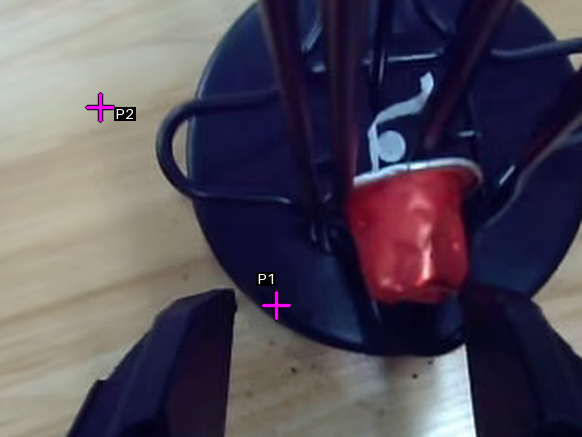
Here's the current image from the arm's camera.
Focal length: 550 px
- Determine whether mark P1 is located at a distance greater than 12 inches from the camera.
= no
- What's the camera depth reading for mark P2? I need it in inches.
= 6.6
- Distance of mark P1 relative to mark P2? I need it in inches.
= 3.0
